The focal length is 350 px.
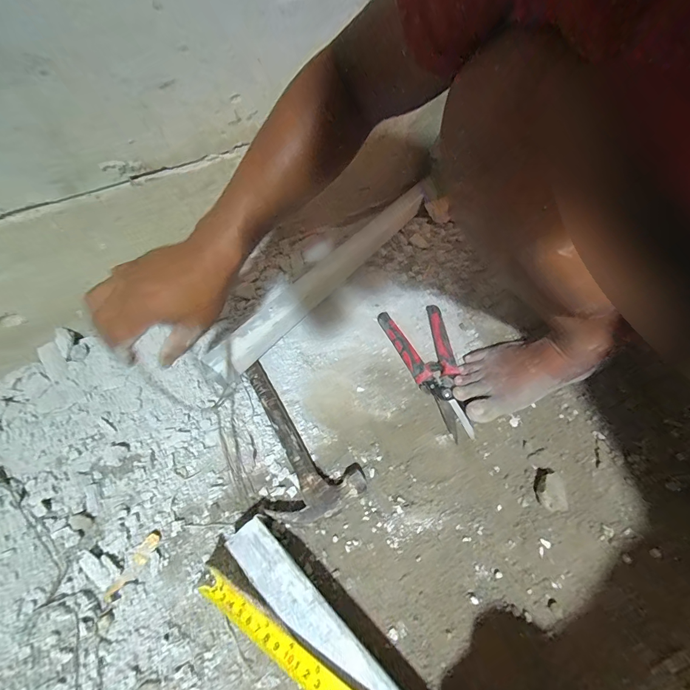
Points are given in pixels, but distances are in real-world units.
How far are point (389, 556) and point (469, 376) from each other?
0.24 m

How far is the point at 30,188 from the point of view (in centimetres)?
39.2

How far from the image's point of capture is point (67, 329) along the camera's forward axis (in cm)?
49.6

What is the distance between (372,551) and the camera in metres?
0.35

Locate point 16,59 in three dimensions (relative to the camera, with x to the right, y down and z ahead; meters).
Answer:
(-0.307, -0.267, 0.326)

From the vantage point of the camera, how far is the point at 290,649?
10.75 inches

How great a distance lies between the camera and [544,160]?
0.69 metres

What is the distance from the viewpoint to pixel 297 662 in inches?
10.56

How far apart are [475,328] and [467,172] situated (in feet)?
1.20

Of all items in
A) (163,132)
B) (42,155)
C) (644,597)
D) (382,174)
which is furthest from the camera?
(382,174)

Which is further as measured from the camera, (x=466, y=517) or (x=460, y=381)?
(x=460, y=381)

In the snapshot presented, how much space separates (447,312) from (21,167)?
57.4 cm

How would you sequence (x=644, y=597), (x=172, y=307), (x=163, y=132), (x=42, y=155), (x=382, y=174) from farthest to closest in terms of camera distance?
(x=382, y=174), (x=163, y=132), (x=42, y=155), (x=644, y=597), (x=172, y=307)

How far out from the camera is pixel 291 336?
528mm

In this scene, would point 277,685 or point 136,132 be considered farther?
point 136,132

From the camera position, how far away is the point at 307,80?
0.979 feet

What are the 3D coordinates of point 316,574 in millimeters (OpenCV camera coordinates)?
(-27, 222, 337)

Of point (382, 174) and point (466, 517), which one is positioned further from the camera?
point (382, 174)

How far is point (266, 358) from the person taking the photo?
50.9 cm

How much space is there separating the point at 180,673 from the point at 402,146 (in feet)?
2.72

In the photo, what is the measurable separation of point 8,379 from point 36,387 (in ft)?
0.17

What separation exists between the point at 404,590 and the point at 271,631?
126 mm

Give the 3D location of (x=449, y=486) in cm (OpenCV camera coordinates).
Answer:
(11.7, 15.9, 39.3)
